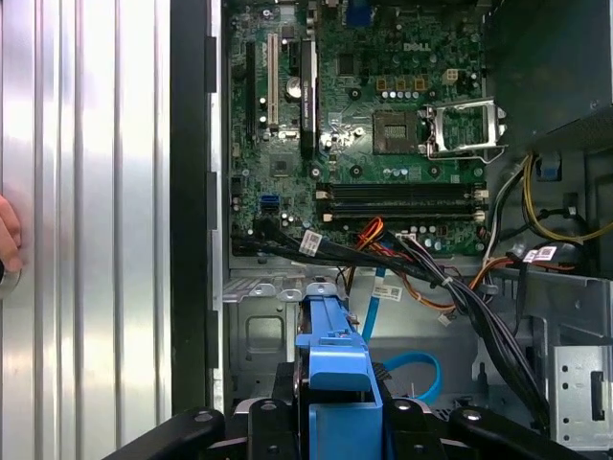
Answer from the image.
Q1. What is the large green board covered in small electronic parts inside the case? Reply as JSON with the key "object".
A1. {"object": "motherboard"}

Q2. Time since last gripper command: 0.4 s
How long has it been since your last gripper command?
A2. It has been 0.4 s since my last gripper command.

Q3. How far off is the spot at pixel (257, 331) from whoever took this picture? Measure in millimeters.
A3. Looks like 373 mm.

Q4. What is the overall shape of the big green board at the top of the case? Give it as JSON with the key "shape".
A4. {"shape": "rectangular"}

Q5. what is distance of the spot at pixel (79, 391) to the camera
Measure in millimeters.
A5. Depth: 376 mm.

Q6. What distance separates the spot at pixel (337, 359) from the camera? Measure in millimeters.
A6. Approximately 116 mm.

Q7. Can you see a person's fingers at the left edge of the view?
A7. Yes, at the left edge.

